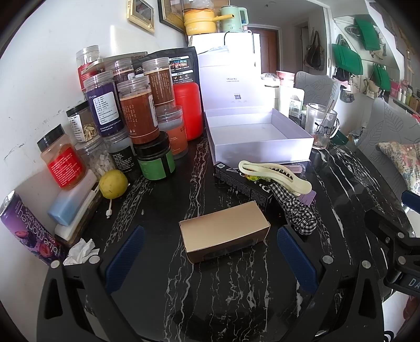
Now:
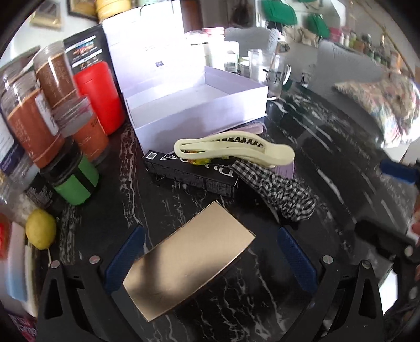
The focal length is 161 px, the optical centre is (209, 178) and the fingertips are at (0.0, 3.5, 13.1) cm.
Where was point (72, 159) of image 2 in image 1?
[163, 148]
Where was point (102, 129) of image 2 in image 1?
[186, 135]
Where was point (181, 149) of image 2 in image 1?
[243, 166]
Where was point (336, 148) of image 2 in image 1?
[356, 198]
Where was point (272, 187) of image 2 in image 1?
[291, 205]
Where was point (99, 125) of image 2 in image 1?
[185, 132]
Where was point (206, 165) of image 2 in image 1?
[255, 181]
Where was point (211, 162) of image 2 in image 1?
[259, 181]
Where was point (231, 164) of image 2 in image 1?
[270, 184]
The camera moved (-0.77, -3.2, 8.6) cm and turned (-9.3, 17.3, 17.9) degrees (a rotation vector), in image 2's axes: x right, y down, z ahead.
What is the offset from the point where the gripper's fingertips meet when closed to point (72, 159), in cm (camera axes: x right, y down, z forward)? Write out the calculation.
Same point in image 1: (163, 148)
Lens distortion: too large to triangulate
Estimated depth ≈ 14.6 cm
Right of the camera ≈ -17.1 cm
Down from the camera ≈ -2.3 cm
Offset = (right, down, depth) - fingertips = (-17.1, -2.3, 14.6) - (0.0, 3.5, 13.1) = (-17.1, -5.8, 1.5) cm
Between the fingers? no
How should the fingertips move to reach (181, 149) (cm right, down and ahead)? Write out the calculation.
Same point in image 1: (243, 166)
Lens distortion: too large to triangulate
Estimated depth ≈ 14.7 cm
Right of the camera = (x - centre x) * depth / focal length = (181 - 209) * 14.7 / 161 = -2.6 cm
Down from the camera = (y - centre y) * depth / focal length = (149 - 178) * 14.7 / 161 = -2.6 cm
Offset = (right, down, depth) - fingertips = (-2.6, -2.6, 14.7) - (0.0, 3.5, 13.1) = (-2.6, -6.1, 1.6) cm
Between the fingers? no
